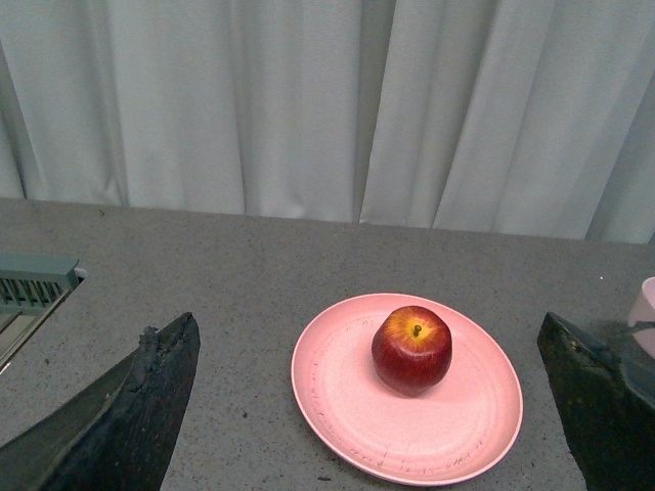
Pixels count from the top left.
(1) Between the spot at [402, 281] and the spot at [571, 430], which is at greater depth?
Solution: The spot at [402, 281].
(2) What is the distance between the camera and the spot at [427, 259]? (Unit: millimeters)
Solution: 635 mm.
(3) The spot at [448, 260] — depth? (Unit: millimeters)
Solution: 636 mm.
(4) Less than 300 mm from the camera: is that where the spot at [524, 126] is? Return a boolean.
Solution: False
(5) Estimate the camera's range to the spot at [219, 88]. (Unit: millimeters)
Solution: 604 mm.
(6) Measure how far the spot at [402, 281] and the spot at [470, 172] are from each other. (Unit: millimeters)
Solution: 212 mm.
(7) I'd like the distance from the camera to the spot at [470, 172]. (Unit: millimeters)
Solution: 640 mm.
